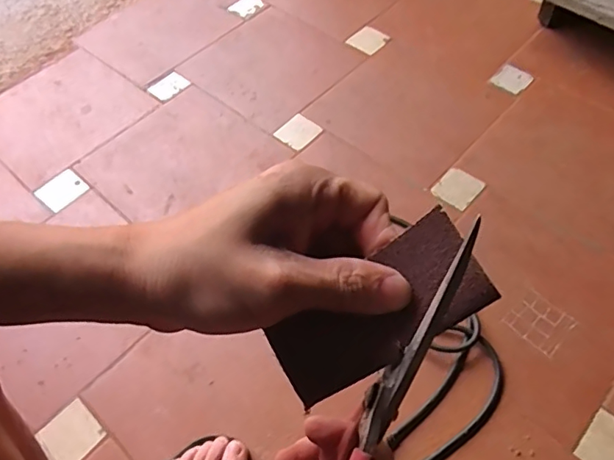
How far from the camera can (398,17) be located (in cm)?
117.3

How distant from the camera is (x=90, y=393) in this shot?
2.328 ft

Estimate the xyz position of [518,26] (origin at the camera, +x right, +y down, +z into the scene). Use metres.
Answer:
(0.457, -0.441, 1.110)

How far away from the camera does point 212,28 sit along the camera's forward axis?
115.9 cm

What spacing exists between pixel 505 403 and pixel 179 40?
3.224 ft

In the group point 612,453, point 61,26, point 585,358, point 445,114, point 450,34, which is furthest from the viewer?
point 61,26

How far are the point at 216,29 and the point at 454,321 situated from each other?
42.94 inches

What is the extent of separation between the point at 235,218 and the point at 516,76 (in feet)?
3.214

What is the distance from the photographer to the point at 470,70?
1056 millimetres

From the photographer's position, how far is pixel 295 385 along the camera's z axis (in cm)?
23.1

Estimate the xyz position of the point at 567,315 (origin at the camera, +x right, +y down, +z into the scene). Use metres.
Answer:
(0.373, 0.123, 0.738)

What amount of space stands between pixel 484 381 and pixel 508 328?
0.096 metres

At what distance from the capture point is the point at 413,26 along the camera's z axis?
3.770ft

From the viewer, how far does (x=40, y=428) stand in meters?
0.686

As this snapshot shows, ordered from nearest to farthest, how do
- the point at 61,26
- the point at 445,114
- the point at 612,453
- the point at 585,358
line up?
the point at 612,453
the point at 585,358
the point at 445,114
the point at 61,26

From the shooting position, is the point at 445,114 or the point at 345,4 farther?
the point at 345,4

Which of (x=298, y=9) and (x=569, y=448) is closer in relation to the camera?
(x=569, y=448)

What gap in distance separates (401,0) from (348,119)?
1.383ft

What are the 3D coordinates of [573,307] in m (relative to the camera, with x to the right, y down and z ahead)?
(0.385, 0.112, 0.742)

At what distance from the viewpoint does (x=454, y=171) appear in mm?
900

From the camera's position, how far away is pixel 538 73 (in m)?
1.039

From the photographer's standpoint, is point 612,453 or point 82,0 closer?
point 612,453

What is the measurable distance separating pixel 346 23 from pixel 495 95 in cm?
38.9
